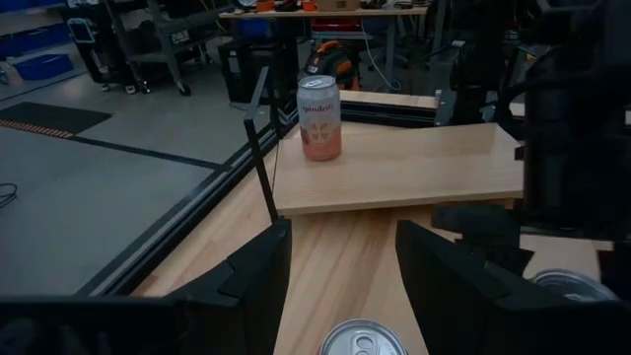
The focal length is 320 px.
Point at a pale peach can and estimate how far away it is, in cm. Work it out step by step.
Pixel: (318, 92)
Edge pixels: (318, 75), (318, 160)
Size in the image = 160 − 75 = 85 px
Real size ≈ 13.1 cm
Distance from the camera = focal length × real size / size in the image = 320 × 13.1 / 85 = 49.3 cm
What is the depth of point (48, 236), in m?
1.806
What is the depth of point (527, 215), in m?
0.224
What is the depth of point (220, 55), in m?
3.059
